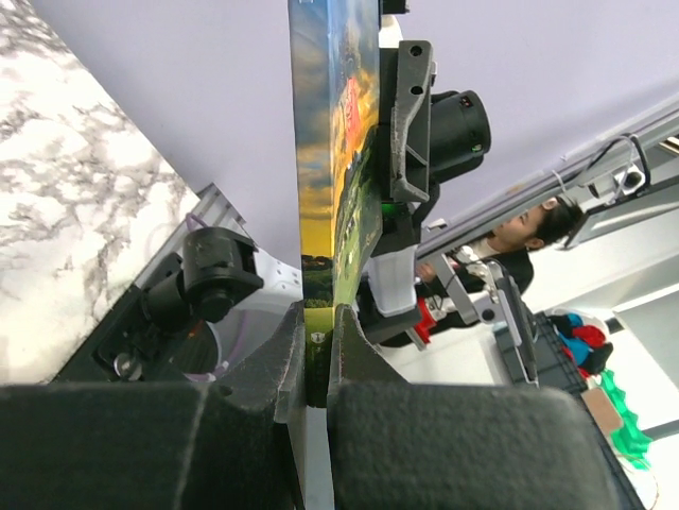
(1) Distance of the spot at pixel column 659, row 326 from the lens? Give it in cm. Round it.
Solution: Measured from the camera, the spot at pixel column 659, row 326 is 248 cm away.
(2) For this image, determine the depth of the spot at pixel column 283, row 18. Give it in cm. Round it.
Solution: Looking through the camera, the spot at pixel column 283, row 18 is about 59 cm away.
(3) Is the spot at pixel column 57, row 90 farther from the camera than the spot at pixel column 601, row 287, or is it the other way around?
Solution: Checking the spot at pixel column 57, row 90 against the spot at pixel column 601, row 287, the farther from the camera turns out to be the spot at pixel column 601, row 287.
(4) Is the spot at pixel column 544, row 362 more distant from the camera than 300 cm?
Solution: no
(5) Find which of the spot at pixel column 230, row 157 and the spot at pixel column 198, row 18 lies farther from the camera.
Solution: Measured from the camera, the farther of the spot at pixel column 230, row 157 and the spot at pixel column 198, row 18 is the spot at pixel column 230, row 157.
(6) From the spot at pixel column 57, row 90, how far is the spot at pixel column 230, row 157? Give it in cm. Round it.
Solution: The spot at pixel column 230, row 157 lies at a distance from the spot at pixel column 57, row 90 of about 25 cm.
